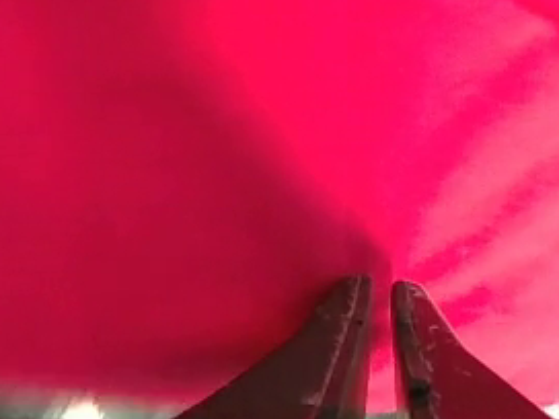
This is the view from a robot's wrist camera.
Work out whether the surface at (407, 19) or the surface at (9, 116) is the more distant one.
surface at (407, 19)
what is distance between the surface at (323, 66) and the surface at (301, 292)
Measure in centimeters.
4.2
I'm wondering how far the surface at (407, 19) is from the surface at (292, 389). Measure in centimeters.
7.1
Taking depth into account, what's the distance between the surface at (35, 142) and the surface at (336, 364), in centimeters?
5.3
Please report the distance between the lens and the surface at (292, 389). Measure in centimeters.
9.5
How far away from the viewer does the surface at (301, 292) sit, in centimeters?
14.7
